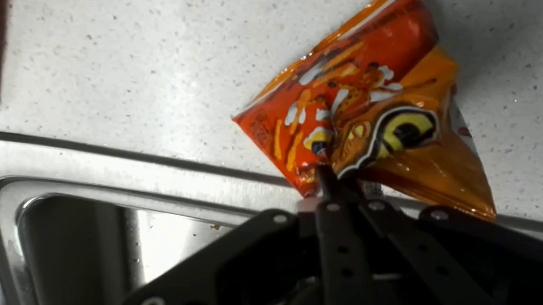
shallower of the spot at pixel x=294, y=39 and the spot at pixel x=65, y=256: The spot at pixel x=294, y=39.
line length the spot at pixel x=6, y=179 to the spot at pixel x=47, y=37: 4.9 inches.
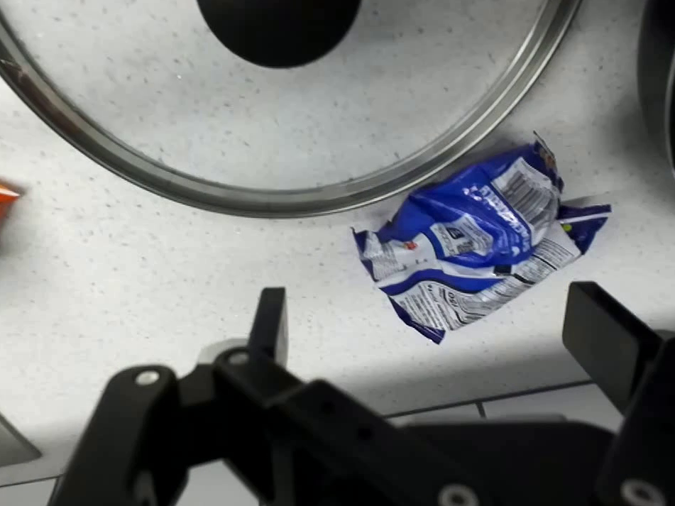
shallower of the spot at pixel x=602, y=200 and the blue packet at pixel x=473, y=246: The blue packet at pixel x=473, y=246.
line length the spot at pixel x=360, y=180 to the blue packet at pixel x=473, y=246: 3.0 inches.
